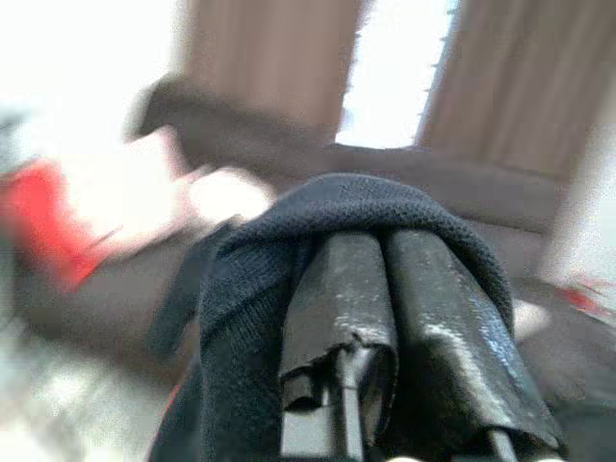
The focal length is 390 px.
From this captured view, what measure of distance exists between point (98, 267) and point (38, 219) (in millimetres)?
175

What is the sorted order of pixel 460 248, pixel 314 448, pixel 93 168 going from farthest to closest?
pixel 93 168, pixel 460 248, pixel 314 448

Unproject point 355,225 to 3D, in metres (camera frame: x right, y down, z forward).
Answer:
(0.010, -0.001, 0.077)

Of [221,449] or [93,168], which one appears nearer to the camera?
[221,449]

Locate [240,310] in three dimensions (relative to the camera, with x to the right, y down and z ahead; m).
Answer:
(-0.014, 0.017, 0.083)

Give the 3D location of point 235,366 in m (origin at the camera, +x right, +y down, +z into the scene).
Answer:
(-0.015, 0.028, 0.080)

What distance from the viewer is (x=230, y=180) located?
3.203ft

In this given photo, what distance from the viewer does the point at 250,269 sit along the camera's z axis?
0.275 feet

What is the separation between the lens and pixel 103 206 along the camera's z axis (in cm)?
88.8

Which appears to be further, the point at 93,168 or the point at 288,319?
the point at 93,168

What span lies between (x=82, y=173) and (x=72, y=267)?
209 mm

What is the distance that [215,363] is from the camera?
0.083 meters

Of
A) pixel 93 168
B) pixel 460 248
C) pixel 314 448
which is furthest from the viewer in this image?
pixel 93 168

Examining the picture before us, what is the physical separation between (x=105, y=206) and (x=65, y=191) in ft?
0.277

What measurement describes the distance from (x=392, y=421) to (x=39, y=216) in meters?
0.972

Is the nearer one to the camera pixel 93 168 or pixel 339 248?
pixel 339 248

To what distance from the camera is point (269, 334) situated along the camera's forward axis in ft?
0.259

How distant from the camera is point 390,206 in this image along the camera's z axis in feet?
0.255

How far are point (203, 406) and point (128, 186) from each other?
0.930 metres

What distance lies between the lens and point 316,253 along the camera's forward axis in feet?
0.250

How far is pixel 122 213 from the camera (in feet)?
2.965

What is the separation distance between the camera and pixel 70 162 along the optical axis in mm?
866
